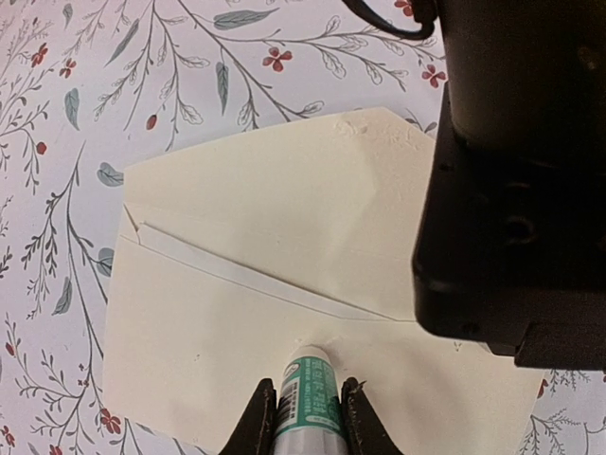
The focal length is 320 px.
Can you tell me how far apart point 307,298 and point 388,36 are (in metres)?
0.13

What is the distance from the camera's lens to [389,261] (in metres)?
0.13

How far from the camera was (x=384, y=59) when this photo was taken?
0.14 metres

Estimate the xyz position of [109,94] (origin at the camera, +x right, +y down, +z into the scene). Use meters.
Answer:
(-0.108, -0.072, 0.146)

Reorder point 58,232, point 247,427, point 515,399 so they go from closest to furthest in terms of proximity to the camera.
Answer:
point 247,427, point 515,399, point 58,232

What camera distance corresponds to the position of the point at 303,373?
0.09 m

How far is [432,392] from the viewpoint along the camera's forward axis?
124mm

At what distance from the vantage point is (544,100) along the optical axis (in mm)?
40

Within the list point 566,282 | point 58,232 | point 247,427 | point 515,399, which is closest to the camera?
point 566,282

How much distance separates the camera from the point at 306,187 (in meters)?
0.13

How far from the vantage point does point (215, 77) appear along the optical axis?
0.14 m

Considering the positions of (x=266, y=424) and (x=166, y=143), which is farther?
(x=166, y=143)

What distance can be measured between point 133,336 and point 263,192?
93mm

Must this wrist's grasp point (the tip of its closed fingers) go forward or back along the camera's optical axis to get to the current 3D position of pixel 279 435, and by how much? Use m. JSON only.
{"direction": "back", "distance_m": 0.030}

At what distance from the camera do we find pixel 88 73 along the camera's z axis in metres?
0.15

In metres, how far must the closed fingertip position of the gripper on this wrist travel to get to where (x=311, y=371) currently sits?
0.007

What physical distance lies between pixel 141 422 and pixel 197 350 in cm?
5.8

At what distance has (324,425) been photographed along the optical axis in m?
0.07

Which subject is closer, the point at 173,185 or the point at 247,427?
the point at 247,427

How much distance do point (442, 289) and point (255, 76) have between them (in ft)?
0.44

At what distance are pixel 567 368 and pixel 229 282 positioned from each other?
12.2 cm

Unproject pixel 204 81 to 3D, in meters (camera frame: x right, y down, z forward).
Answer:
(-0.049, -0.071, 0.142)

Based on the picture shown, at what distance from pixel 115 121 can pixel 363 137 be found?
12.6 centimetres

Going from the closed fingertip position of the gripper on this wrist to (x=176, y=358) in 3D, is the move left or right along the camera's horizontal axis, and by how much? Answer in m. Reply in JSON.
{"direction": "left", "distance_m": 0.060}

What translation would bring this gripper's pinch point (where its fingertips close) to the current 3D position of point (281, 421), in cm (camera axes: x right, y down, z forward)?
(-0.7, -0.4, -2.4)

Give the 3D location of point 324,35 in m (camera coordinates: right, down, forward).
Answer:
(0.010, -0.093, 0.140)

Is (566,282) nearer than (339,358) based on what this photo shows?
Yes
